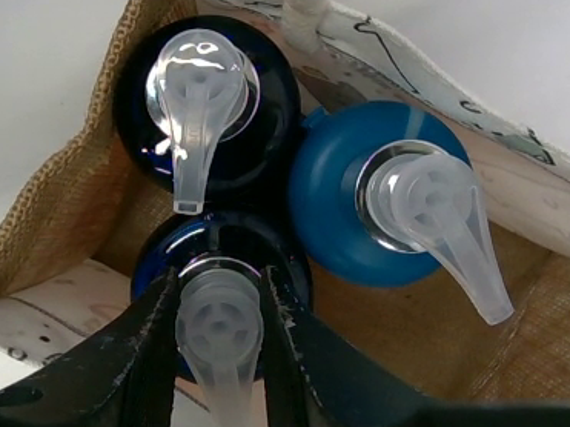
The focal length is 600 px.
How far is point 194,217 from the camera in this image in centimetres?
16.2

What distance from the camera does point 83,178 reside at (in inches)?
6.64

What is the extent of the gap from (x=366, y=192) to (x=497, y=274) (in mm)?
33

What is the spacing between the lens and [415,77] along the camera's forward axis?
159 mm

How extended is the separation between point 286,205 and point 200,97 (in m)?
0.058

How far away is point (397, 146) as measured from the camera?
0.135 metres

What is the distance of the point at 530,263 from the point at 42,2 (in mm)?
276

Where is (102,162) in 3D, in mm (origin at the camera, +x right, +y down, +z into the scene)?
(-54, -15, 173)

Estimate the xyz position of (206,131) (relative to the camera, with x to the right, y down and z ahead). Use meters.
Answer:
(-0.016, -0.017, 0.123)

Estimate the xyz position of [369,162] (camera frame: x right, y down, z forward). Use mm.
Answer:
(19, -12, 139)

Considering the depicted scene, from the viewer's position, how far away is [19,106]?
0.296 meters

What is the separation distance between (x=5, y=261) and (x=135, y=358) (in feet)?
0.263

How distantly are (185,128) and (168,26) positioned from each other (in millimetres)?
45

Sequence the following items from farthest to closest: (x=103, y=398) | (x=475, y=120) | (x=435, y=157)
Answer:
(x=475, y=120) > (x=435, y=157) > (x=103, y=398)

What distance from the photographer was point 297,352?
93 mm

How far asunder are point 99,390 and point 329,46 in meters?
0.116

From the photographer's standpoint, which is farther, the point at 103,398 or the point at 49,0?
the point at 49,0

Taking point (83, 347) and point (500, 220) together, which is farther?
point (500, 220)

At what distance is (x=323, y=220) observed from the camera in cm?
16.1

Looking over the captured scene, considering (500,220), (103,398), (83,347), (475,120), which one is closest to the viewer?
(103,398)

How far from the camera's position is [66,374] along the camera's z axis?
8.1 centimetres

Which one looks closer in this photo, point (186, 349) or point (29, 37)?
point (186, 349)

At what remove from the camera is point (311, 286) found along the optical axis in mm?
179
